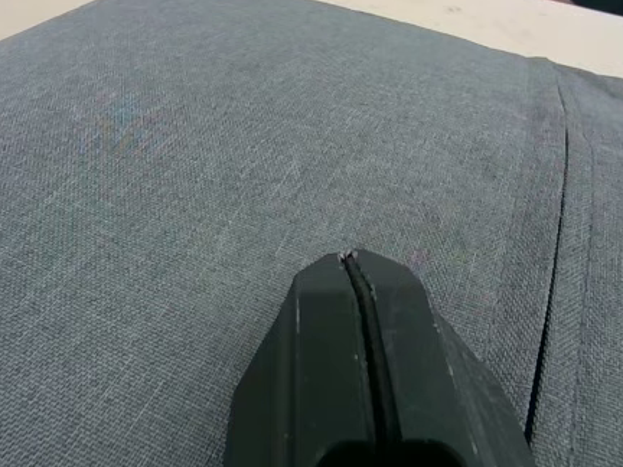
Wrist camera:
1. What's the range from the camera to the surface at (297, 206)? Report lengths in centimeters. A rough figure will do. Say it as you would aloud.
twelve centimetres
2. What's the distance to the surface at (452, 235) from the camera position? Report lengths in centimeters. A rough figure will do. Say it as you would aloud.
twelve centimetres
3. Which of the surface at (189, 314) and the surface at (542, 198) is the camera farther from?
the surface at (542, 198)
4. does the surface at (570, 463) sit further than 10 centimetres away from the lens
nope
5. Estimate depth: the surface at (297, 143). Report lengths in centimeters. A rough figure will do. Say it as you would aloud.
fourteen centimetres
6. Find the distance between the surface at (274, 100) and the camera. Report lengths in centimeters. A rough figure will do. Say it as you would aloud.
sixteen centimetres
